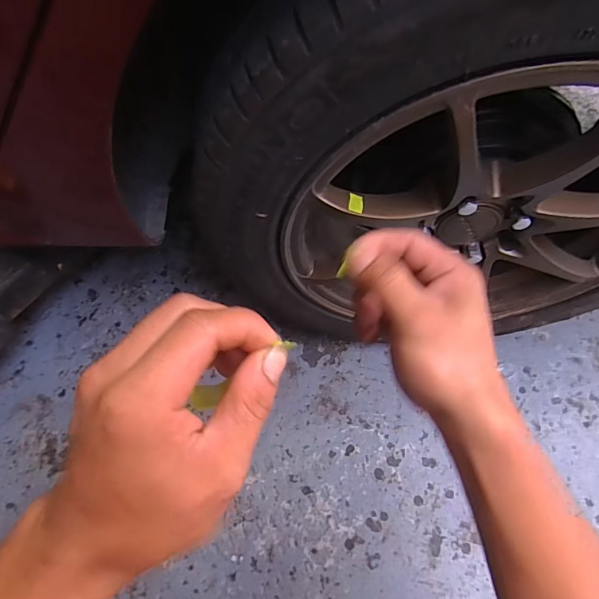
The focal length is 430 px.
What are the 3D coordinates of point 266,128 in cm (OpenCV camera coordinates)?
(-2.4, -12.7, 31.6)

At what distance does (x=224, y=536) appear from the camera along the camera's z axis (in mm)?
581

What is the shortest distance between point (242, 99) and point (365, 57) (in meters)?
0.093

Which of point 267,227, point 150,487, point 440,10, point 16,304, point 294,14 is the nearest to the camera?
point 150,487

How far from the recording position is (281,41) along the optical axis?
27.9 centimetres

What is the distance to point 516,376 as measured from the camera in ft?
2.250

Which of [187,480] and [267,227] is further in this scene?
[267,227]

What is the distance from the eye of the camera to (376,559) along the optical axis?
1.874ft

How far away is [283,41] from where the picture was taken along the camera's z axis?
0.278 meters

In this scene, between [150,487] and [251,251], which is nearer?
[150,487]

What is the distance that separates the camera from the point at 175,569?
0.562 metres

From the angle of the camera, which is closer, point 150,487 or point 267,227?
point 150,487

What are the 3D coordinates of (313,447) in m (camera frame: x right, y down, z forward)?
(0.021, 0.221, 0.636)

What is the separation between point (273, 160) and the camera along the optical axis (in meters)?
0.341

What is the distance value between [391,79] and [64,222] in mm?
555

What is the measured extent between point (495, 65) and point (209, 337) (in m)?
0.251

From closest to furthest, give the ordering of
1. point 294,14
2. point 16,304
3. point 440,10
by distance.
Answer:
1. point 440,10
2. point 294,14
3. point 16,304

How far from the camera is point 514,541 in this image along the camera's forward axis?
252 mm

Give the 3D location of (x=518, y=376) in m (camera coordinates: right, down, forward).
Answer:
(0.353, 0.124, 0.687)

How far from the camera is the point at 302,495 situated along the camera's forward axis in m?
0.606

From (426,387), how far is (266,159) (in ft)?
0.703

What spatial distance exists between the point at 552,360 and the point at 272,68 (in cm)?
64.7

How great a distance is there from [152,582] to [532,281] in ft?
2.083
